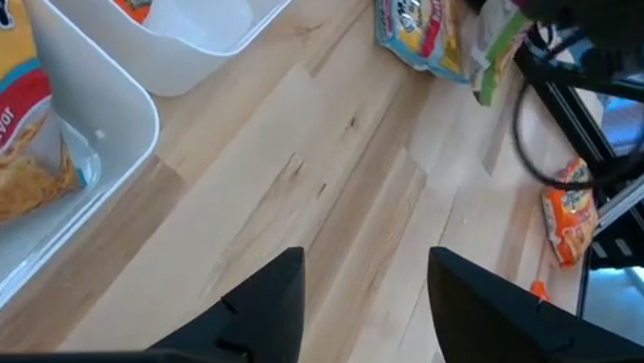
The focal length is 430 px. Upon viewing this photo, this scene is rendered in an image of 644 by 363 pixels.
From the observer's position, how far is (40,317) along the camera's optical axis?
0.22m

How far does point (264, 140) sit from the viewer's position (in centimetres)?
33.0

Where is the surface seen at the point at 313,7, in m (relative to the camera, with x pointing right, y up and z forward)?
(-0.008, 0.161, 0.399)

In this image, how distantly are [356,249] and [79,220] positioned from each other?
0.23 meters

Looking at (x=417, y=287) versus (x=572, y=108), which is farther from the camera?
(x=572, y=108)

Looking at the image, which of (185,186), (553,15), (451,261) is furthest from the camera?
(553,15)

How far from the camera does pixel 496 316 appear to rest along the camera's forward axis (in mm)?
70

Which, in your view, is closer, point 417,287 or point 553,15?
point 553,15

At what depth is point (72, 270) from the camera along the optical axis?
9.15 inches

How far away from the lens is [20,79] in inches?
7.02

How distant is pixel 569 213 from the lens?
54.5 cm

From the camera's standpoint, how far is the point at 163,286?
0.26m

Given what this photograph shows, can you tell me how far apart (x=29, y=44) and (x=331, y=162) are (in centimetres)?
23.2

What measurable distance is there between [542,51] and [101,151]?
60.7cm

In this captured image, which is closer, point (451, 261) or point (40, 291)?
point (451, 261)

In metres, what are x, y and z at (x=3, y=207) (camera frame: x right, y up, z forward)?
(-0.135, -0.011, 0.180)

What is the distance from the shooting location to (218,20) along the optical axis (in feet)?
1.06

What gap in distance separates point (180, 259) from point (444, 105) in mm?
347

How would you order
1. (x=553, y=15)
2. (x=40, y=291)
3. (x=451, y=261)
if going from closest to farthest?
1. (x=451, y=261)
2. (x=40, y=291)
3. (x=553, y=15)

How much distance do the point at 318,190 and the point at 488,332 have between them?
0.28 m

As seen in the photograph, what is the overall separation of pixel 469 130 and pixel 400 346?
0.27 metres

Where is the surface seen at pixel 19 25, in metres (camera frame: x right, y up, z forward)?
(-0.122, 0.063, 0.173)

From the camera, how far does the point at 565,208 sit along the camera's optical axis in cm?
54.4
